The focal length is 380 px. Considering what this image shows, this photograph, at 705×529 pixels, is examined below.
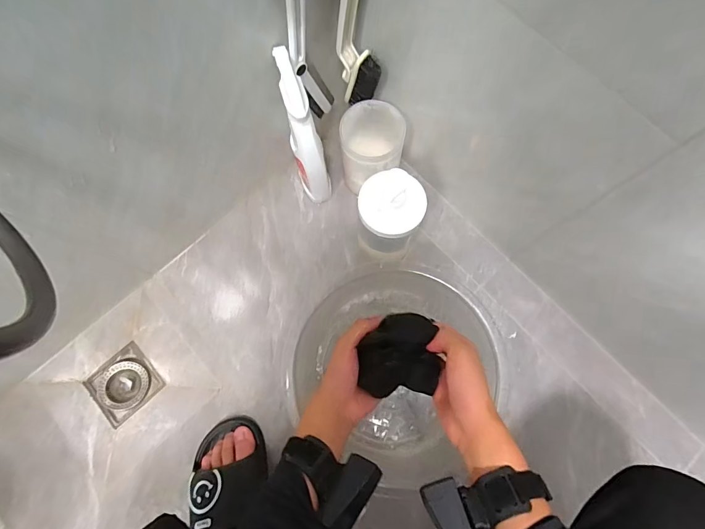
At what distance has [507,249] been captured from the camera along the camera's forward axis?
0.643 m

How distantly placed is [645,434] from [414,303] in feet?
1.314

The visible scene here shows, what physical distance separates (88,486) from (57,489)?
0.152 ft

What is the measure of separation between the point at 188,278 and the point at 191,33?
394mm

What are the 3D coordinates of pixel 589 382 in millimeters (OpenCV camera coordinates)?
(375, 187, 607)

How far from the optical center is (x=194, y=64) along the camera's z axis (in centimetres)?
42.1

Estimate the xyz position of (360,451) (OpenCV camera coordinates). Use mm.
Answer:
(11, 275, 565)

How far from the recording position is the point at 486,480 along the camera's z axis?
0.335 metres

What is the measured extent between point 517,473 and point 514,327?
0.340m

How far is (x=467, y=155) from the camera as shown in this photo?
0.554 m

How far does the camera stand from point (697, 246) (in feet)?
1.215

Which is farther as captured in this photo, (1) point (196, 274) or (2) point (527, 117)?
(1) point (196, 274)

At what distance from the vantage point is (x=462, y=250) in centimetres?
66.7

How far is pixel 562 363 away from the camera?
2.035ft

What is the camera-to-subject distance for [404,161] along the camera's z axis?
0.691m

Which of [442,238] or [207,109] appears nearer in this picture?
[207,109]

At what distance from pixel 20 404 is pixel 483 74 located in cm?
82.0

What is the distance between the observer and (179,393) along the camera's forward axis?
62.0 cm

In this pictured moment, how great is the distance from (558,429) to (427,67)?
0.569 m

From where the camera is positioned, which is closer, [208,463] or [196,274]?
[208,463]

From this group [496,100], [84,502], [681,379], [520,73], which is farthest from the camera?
[84,502]

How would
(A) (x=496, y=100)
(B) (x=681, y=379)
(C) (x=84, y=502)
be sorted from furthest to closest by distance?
(C) (x=84, y=502) → (B) (x=681, y=379) → (A) (x=496, y=100)

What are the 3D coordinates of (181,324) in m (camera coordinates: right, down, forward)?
(-0.290, 0.102, 0.649)
